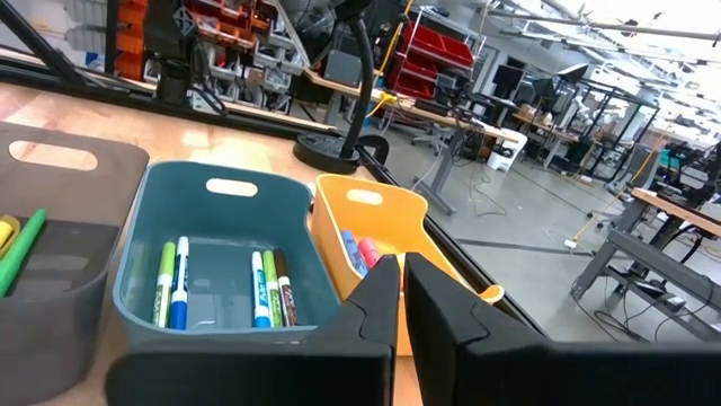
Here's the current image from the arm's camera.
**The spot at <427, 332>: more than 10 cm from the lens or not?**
no

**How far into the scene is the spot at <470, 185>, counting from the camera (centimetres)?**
409.7 cm

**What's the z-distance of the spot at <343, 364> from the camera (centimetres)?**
3.3 cm

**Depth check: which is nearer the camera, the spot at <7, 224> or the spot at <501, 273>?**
the spot at <7, 224>

